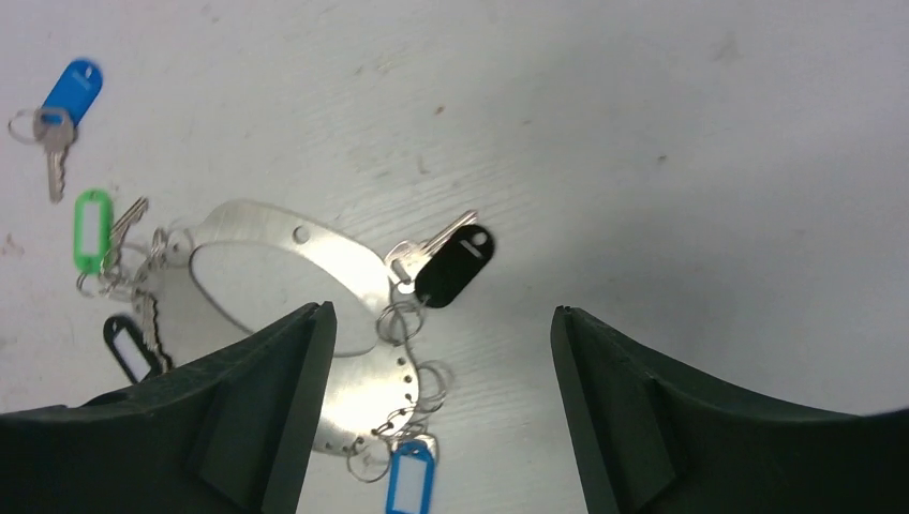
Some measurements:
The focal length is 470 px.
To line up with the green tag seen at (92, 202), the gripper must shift left.
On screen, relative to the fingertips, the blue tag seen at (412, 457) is lower.
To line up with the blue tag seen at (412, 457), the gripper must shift left.
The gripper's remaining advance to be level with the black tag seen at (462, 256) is 0.064 m.
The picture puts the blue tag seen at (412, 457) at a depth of 0.238 m.
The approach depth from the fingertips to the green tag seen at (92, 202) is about 0.111 m.
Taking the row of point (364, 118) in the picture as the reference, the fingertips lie below it.
